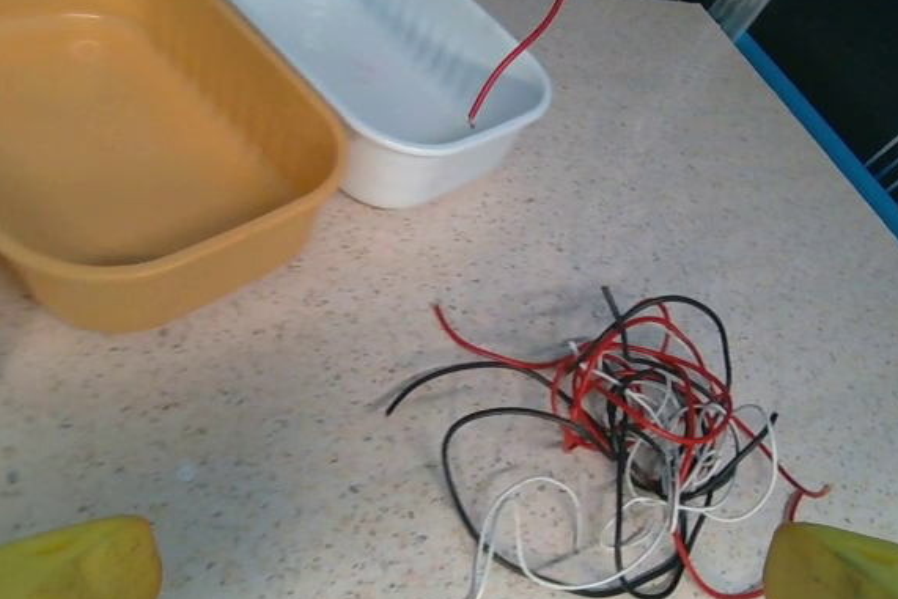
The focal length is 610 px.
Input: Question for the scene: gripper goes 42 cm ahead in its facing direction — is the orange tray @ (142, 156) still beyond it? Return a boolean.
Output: False
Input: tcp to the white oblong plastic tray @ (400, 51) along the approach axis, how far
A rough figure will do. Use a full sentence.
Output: To be level with the white oblong plastic tray @ (400, 51), the gripper must still advance 44 cm.
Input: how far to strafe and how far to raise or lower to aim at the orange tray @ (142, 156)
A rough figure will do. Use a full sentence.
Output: The sideways and vertical offset from the gripper's axis to the orange tray @ (142, 156) is 18 cm left and 1 cm up.
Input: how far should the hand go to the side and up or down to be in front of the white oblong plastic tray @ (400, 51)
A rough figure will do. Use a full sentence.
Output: Relative to where the gripper currently aims, the white oblong plastic tray @ (400, 51) lies 5 cm left and 5 cm up.
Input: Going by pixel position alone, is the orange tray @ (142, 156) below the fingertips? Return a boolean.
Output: False.
